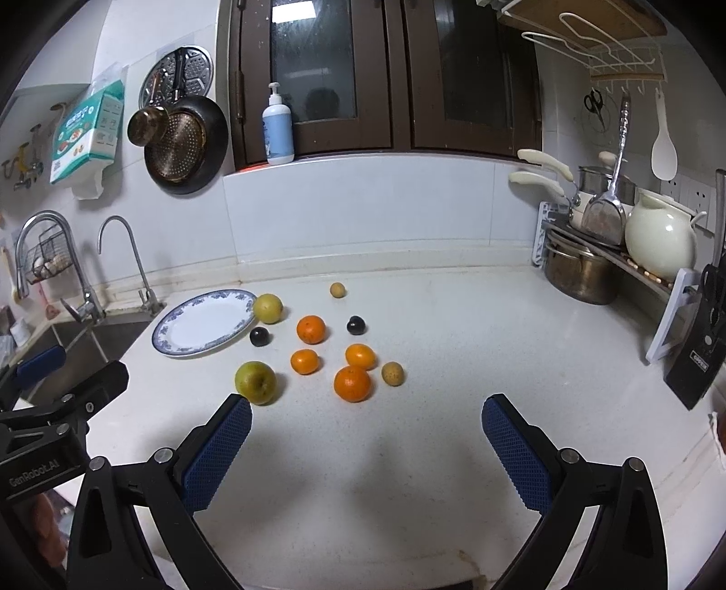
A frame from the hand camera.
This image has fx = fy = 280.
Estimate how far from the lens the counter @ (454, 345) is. 37.3 cm, roughly.
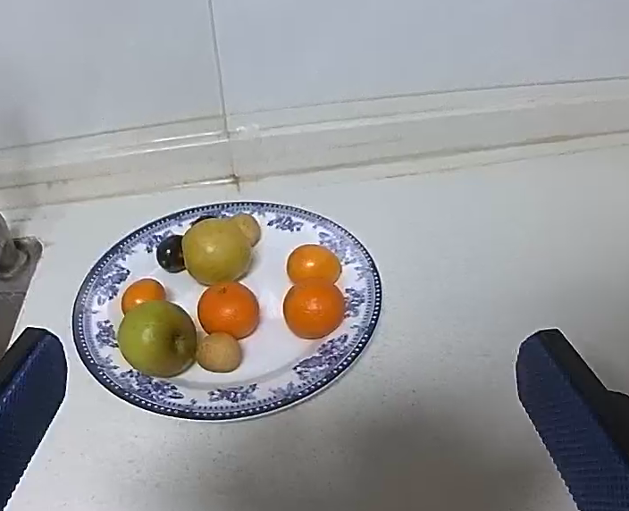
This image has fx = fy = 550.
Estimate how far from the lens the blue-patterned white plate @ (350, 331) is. 35.0 cm, roughly.
